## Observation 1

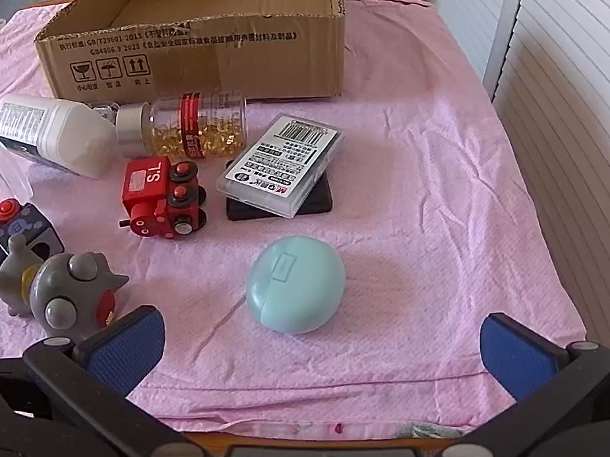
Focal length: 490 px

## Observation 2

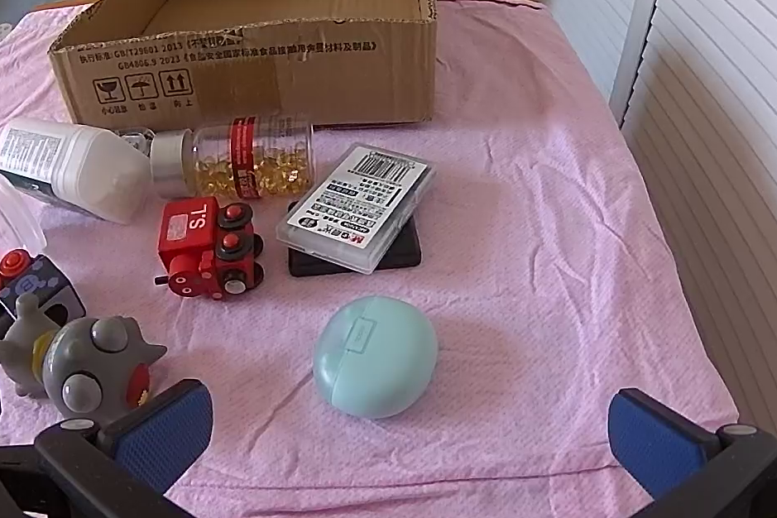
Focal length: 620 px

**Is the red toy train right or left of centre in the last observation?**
Left

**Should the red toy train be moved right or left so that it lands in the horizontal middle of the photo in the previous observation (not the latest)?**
Right

